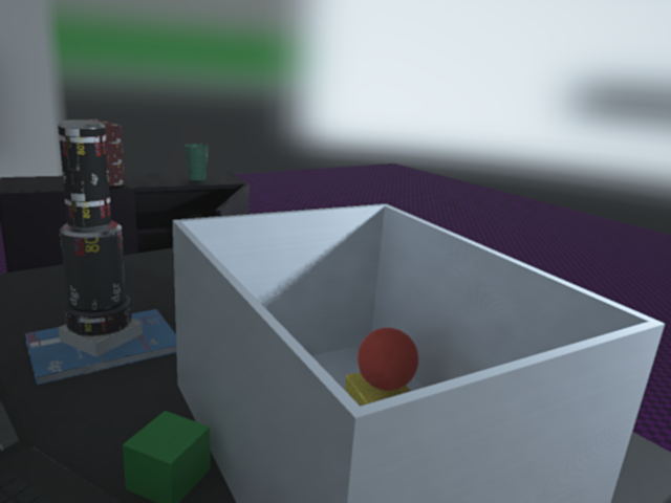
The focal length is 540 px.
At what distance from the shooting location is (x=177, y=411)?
63.7cm

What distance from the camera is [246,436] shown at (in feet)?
1.52

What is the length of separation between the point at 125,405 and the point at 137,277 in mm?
408

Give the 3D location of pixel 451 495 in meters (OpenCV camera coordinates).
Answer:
(0.079, 0.166, 0.364)

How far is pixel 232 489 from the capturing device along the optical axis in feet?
1.71

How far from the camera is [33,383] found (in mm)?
670

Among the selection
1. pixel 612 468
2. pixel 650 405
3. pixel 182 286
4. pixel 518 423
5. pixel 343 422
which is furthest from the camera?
pixel 650 405

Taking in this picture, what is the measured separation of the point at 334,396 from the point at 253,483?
20.2 centimetres

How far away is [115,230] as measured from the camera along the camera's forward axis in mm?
705

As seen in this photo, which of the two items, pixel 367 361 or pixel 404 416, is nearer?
pixel 404 416

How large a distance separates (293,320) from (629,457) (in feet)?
1.44

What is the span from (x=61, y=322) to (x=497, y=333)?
2.111 ft

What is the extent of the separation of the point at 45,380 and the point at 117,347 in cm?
9.8

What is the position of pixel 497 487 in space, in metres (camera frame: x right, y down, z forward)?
(0.118, 0.173, 0.391)

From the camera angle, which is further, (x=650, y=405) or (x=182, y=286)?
(x=650, y=405)

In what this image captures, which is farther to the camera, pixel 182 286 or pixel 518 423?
pixel 182 286

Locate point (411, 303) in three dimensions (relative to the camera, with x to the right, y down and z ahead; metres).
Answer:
(0.103, 0.070, 0.723)

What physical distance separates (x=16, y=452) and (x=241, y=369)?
274 mm

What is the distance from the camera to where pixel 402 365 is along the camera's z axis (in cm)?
60.2

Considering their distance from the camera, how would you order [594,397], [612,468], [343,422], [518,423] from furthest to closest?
[612,468]
[594,397]
[518,423]
[343,422]

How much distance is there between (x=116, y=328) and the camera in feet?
2.40

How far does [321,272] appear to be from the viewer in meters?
0.73

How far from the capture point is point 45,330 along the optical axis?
772 mm
